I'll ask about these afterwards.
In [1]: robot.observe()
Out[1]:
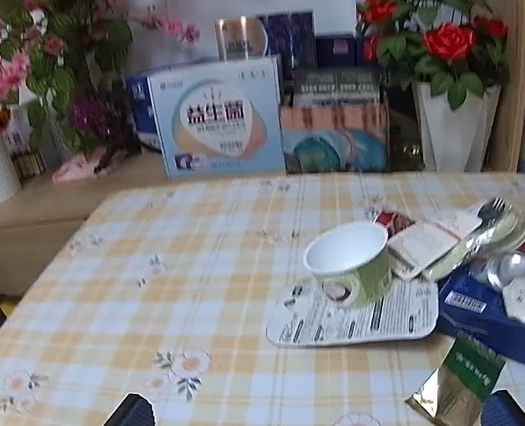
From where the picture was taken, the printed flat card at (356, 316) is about 37.1 cm away.
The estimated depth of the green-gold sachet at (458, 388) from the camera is 27.7 cm.
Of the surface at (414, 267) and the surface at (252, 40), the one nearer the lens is the surface at (414, 267).
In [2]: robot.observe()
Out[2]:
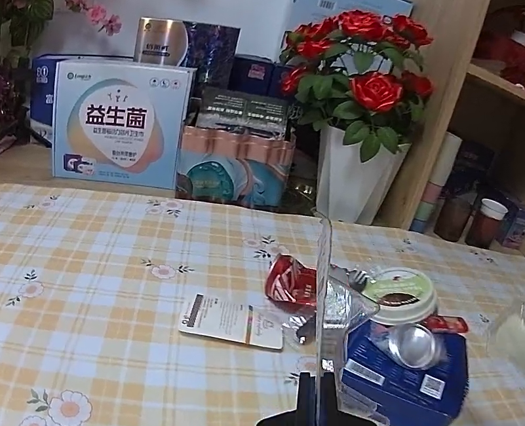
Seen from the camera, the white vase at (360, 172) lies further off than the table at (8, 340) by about 39.6 cm.
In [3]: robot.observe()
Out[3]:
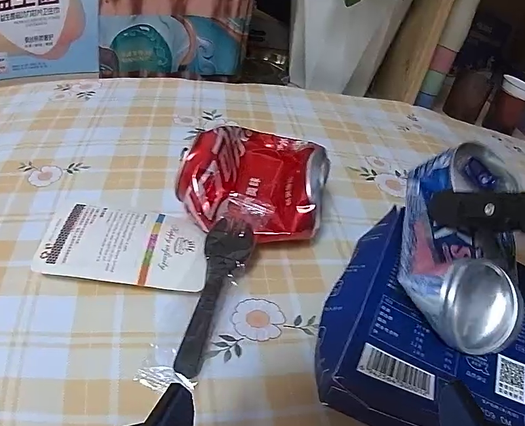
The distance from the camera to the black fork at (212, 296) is 22.2 cm.
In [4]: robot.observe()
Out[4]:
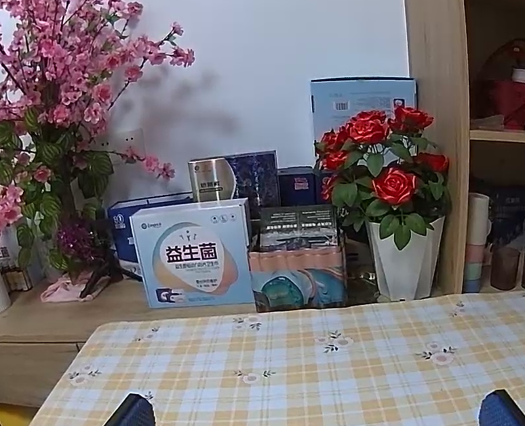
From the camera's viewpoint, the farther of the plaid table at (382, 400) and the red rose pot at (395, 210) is the red rose pot.
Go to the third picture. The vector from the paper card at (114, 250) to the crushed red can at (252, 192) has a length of 9.8 cm.
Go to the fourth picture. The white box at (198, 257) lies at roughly 92.2 cm from the camera.
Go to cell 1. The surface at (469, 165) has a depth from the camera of 72.3 cm.
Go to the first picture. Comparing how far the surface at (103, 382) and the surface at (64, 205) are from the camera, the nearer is the surface at (103, 382).
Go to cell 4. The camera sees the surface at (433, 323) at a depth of 69.9 cm.
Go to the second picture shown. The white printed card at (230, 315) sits 42.6 cm from the camera.
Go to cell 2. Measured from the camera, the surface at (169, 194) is 78.5 cm away.
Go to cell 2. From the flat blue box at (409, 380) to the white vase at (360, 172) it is 46.1 cm.
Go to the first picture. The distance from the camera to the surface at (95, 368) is 38.0 cm.
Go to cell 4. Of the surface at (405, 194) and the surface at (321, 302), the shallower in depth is the surface at (405, 194).
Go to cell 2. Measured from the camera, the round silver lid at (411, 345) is 36.1 cm away.
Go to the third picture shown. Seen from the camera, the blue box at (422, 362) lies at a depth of 17.3 cm.
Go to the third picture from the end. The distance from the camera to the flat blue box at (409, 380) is 34.2 cm.
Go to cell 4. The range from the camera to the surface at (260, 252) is 83.4 cm.
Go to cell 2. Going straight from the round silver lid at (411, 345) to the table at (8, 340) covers 41.0 cm.
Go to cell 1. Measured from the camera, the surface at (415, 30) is 61.5 cm away.
